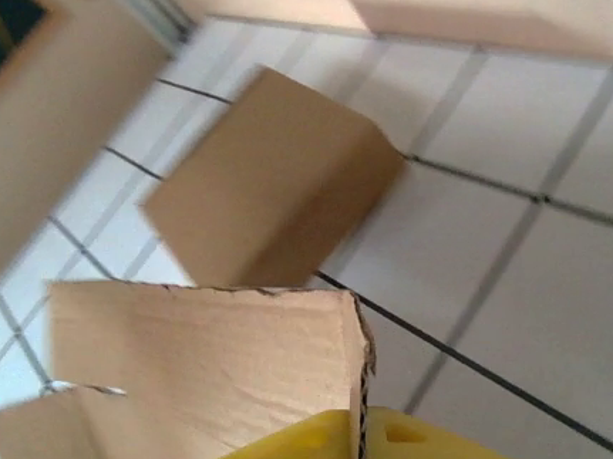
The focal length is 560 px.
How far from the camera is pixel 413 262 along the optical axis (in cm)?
33.7

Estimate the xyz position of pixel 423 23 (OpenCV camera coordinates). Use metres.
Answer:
(0.088, -0.154, 0.416)

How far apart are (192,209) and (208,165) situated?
0.126ft

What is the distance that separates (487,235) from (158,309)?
196 millimetres

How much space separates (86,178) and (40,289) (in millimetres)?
138

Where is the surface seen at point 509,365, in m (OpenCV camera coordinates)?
(0.101, 0.068, 0.272)

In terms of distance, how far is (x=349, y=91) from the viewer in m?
0.455

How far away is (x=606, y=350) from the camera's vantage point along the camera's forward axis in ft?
0.820

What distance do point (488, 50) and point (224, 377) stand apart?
0.314 meters

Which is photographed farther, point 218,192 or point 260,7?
point 260,7

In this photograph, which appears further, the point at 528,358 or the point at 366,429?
the point at 528,358

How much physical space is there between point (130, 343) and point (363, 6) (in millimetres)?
342

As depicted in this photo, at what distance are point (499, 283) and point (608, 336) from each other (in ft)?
0.201

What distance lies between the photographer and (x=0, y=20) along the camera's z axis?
64.9 centimetres

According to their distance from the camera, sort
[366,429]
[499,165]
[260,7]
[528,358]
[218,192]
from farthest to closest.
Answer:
[260,7]
[218,192]
[499,165]
[528,358]
[366,429]

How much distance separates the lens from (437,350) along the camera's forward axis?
29.9 centimetres

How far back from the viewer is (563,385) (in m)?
0.253

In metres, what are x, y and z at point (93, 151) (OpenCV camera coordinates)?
(-0.276, -0.101, 0.747)

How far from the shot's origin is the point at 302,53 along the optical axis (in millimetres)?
524

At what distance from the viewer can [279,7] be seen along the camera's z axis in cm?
55.0

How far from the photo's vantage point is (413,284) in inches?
12.93

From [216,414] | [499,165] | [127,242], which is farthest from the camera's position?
[127,242]

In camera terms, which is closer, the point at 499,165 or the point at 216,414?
the point at 216,414
